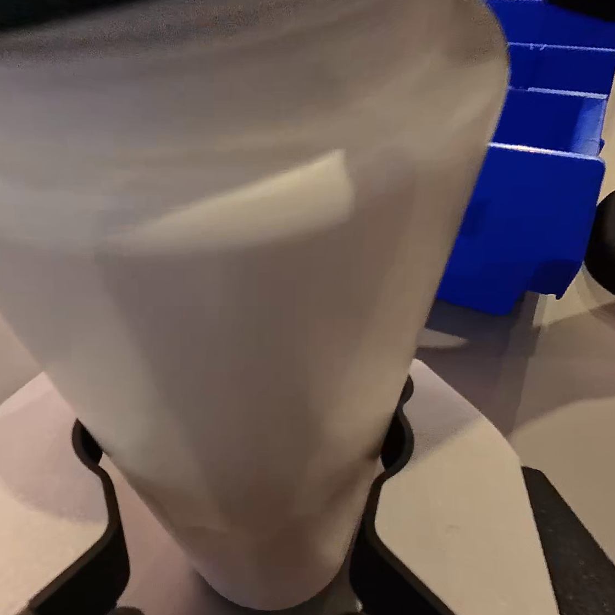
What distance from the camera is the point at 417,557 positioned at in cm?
6.6

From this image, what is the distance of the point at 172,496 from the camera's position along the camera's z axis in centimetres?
8.2

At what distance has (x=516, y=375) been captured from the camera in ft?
0.846

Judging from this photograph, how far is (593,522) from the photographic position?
0.651ft

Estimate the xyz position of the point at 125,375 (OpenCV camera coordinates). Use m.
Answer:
(-0.025, 0.009, 0.055)

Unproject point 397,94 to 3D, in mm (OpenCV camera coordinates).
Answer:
(8, -19, 48)

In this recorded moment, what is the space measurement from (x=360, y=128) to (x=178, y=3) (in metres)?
0.019

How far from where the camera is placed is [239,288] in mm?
46

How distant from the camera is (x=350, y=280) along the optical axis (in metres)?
0.052

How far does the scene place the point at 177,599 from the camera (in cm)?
16.1

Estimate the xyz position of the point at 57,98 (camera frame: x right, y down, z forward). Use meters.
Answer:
(-0.022, -0.017, 0.039)

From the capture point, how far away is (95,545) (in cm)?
5.9

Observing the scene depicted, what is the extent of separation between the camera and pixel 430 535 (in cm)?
7.1
